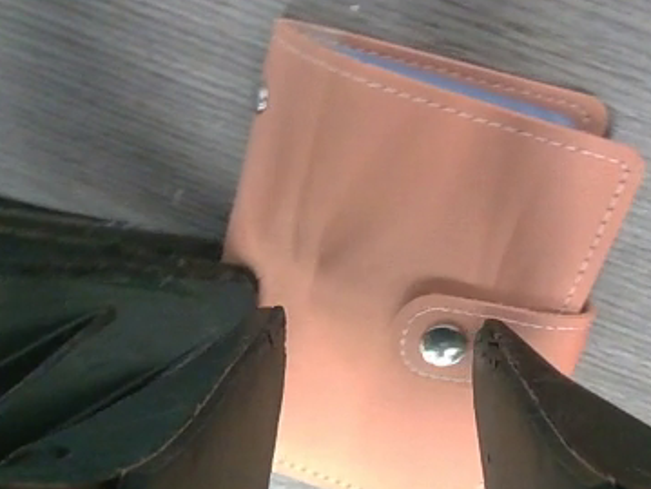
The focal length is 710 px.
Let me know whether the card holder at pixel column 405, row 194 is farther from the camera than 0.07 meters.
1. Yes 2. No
1.
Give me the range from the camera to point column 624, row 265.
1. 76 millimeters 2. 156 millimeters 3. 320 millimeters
2.
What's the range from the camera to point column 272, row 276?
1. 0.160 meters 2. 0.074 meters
1.
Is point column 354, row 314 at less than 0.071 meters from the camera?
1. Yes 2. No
2.
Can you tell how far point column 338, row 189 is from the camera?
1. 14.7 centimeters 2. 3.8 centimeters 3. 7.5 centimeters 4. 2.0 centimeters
1.
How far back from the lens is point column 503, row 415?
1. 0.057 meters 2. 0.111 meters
2.
